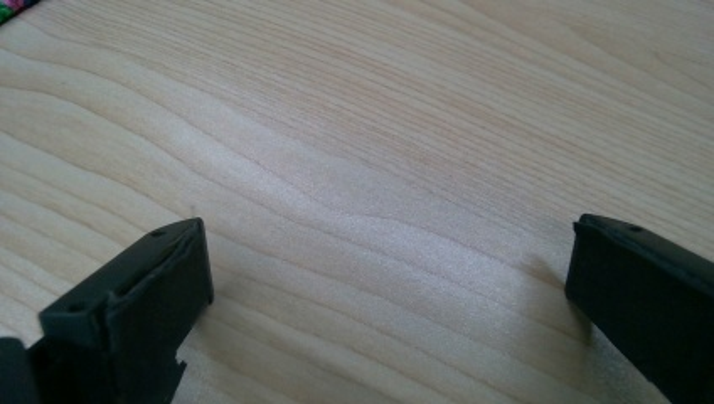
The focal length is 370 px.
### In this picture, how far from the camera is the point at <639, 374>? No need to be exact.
9 centimeters.

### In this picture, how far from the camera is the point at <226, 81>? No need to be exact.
13 centimeters.

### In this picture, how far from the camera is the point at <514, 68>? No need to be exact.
13 centimeters.

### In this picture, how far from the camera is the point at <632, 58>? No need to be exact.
14 centimeters.

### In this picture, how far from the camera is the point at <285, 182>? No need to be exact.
11 centimeters.

